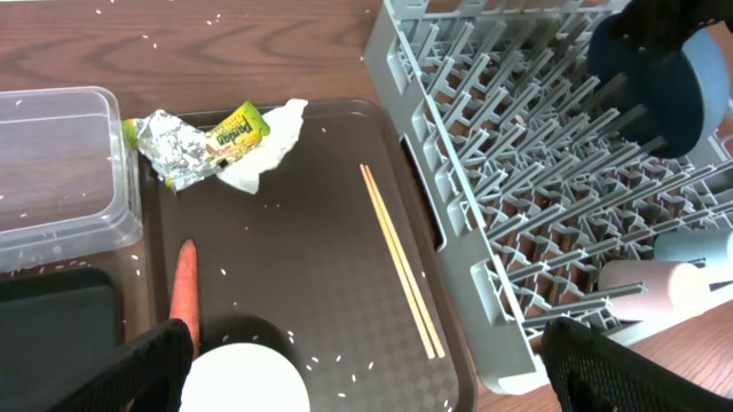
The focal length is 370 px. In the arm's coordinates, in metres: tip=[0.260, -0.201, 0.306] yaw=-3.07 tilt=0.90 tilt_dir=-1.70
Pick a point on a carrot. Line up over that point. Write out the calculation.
Carrot: pixel (184, 302)
Where the gripper would land: (290, 361)
Gap right in the image ≈ -0.104 m
Gap up in the image ≈ 0.049 m
Image right, in the arm's axes = (cos(yaw), sin(yaw)) = (cos(-3.07), sin(-3.07)) = (-0.997, -0.072)
Image up, in the arm's axes = (-sin(yaw), cos(yaw)) = (0.072, -0.997)
Move = gap right × image right + gap up × image up = -0.104 × (-0.997, -0.072) + 0.049 × (0.072, -0.997) = (0.107, -0.041) m
Target = tip + move = (0.260, -0.201) + (0.107, -0.041) = (0.367, -0.242) m
Distance to move = √(0.107² + (-0.041)²) = 0.115 m
Lined up to begin with (within 0.02 m)? 0.115 ≥ 0.02, so no
